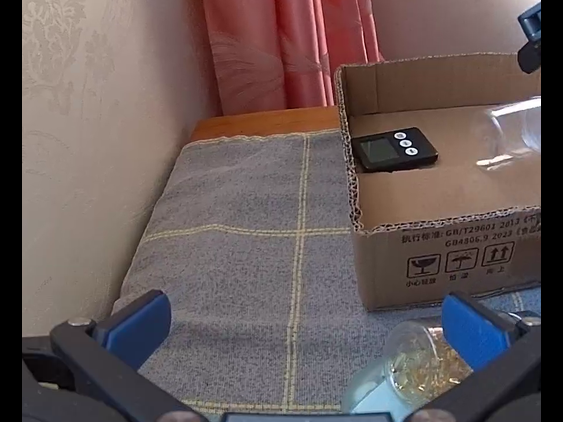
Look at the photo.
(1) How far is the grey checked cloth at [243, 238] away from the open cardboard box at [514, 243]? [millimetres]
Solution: About 203 millimeters.
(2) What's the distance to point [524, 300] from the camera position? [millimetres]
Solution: About 257 millimeters.
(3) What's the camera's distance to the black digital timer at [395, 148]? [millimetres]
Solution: About 371 millimeters.
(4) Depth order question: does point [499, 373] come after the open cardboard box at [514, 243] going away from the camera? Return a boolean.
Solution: False
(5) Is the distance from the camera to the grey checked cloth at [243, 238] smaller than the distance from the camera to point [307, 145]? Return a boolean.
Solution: True
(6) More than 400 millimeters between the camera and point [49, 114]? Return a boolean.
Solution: False
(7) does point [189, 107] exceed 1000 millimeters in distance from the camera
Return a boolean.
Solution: False
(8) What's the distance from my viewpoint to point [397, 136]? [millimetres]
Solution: About 384 millimeters.
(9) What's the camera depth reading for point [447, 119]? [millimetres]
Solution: About 418 millimeters.
